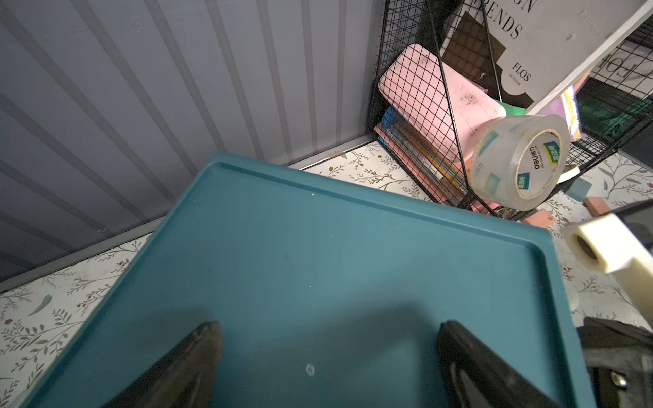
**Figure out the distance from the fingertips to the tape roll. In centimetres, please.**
About 29.4 centimeters.

